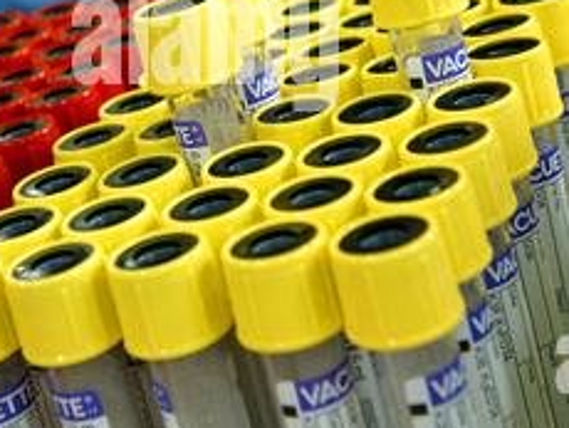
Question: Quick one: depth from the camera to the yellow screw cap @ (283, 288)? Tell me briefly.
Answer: Roughly 29.3 cm.

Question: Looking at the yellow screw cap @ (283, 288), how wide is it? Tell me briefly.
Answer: Something like 1.4 cm.

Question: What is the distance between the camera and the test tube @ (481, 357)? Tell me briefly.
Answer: Somewhere near 31.0 cm.

